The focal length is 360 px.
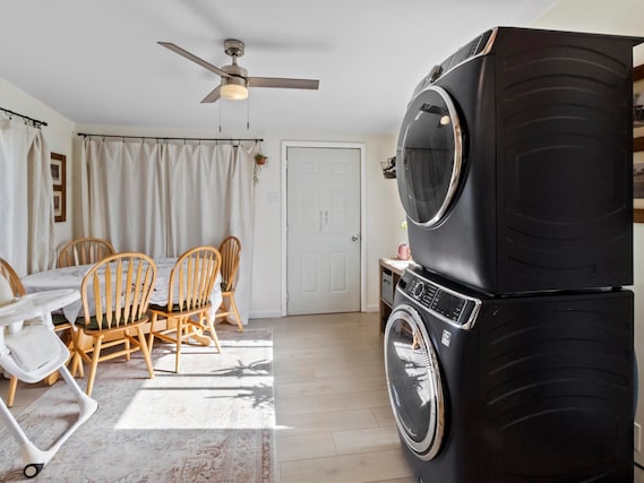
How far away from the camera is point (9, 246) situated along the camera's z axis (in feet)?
8.64

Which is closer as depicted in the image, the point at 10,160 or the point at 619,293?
the point at 619,293

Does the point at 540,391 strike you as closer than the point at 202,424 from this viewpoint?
Yes

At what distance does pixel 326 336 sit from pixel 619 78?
115 inches

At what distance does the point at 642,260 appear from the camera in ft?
4.51

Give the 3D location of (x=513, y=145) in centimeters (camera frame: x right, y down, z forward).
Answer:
(58, -29, 107)

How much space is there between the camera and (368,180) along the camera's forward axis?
427 cm

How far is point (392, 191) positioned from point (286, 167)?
129cm

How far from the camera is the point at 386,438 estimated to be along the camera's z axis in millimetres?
1906

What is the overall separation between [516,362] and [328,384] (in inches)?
64.9

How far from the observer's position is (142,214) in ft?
12.8

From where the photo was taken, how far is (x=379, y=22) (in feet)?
5.98

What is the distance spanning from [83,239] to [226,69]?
8.36 ft

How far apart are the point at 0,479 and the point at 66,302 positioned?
81 centimetres

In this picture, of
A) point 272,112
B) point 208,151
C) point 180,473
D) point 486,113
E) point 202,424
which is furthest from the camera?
point 208,151

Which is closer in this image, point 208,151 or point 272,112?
point 272,112

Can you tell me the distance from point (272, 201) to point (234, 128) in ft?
2.97

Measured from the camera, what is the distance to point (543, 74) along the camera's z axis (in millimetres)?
1097

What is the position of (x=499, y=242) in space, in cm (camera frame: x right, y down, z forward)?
(54, 0, 107)

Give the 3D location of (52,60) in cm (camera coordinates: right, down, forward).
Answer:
(-173, -116, 230)

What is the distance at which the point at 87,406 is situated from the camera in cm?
212

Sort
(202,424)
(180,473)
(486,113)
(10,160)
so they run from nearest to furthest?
(486,113) < (180,473) < (202,424) < (10,160)

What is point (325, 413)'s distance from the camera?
215 centimetres
